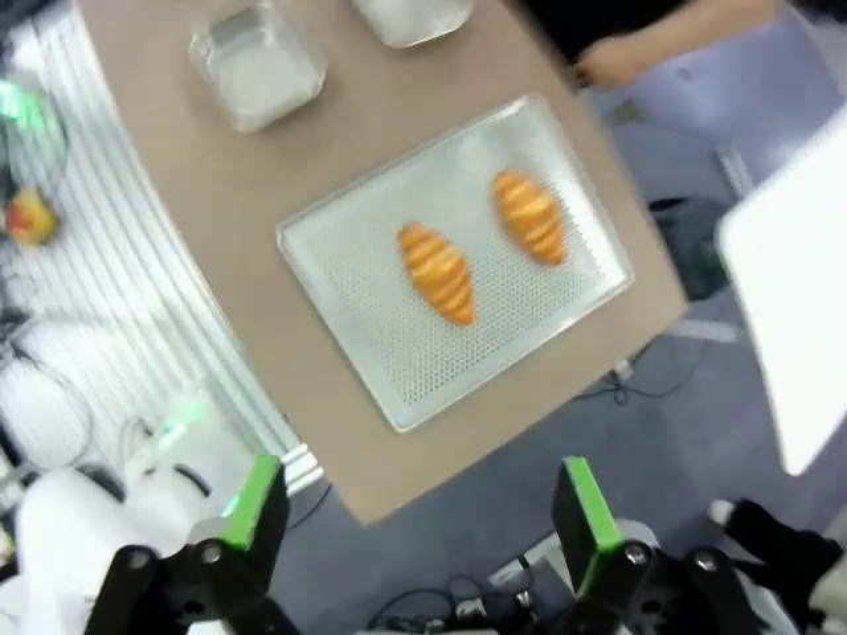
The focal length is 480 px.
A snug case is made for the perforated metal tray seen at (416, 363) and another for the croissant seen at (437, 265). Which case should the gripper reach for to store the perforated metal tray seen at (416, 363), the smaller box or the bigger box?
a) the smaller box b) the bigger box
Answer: b
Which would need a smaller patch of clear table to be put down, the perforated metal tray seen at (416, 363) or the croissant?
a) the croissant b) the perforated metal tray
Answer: a
